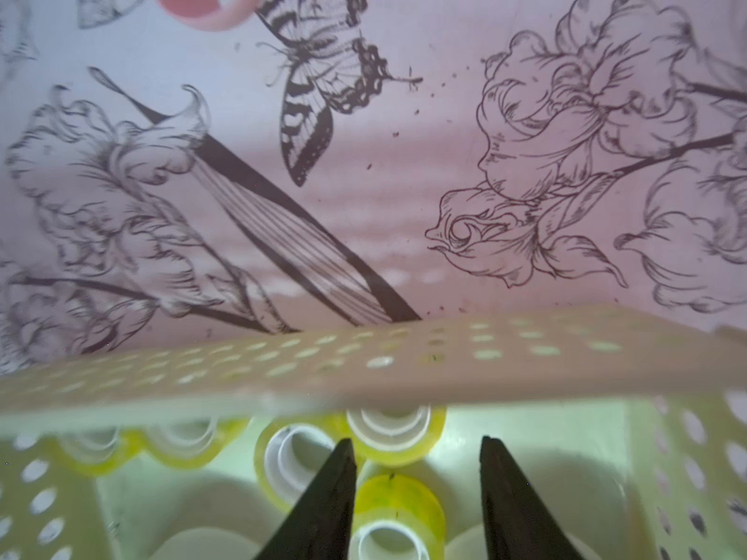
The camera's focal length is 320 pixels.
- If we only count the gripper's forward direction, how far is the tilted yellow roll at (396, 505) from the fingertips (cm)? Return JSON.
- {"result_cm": 2.1}
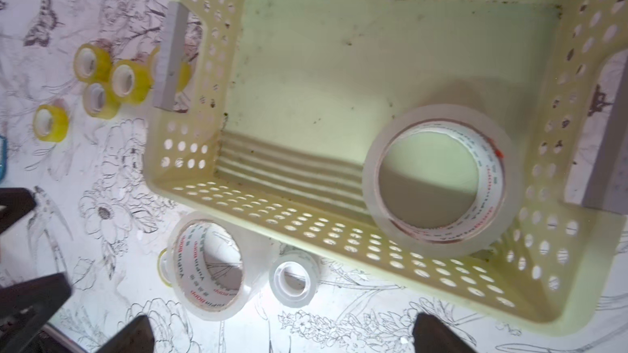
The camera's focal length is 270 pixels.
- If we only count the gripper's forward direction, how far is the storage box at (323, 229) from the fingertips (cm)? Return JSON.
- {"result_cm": 11.3}
